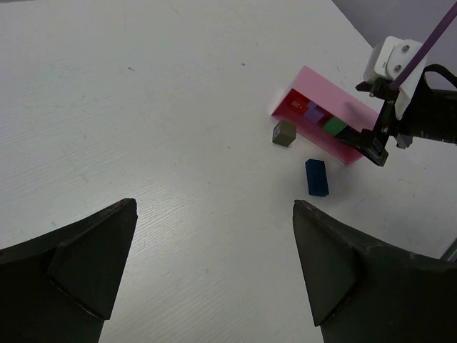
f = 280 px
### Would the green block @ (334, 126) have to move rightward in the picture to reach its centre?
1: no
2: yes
1

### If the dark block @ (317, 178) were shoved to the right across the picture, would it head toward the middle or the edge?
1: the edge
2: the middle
1

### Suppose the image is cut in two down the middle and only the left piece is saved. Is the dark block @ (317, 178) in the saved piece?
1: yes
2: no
2

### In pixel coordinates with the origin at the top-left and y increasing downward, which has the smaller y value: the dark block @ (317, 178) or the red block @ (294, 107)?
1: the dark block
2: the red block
2

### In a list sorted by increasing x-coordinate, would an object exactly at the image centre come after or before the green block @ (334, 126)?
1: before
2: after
1

